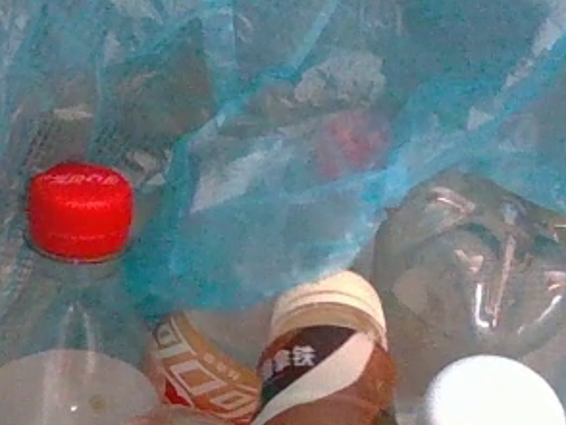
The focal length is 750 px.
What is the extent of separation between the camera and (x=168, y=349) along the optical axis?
253mm

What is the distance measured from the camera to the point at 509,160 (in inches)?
8.16

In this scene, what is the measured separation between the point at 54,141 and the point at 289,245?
0.237 feet

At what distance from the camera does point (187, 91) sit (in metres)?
0.22

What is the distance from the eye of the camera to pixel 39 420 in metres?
0.22

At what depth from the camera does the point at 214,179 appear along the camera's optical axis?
22.0 cm

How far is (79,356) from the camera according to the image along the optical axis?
0.23 m

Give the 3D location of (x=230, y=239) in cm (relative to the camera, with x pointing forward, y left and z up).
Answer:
(21.9, 1.6, -0.8)

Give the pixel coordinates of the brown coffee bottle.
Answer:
(320,381)

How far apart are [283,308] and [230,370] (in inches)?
1.85

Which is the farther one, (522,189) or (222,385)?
(222,385)

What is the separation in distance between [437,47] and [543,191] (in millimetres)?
48

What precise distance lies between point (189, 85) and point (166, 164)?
0.03 meters

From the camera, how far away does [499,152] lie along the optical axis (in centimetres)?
20.7

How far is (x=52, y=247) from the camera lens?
0.691ft

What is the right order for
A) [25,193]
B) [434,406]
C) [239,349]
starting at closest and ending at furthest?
[434,406]
[25,193]
[239,349]

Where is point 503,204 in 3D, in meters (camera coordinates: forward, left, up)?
(0.211, -0.060, 0.002)

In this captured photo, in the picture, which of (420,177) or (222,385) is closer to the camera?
(420,177)
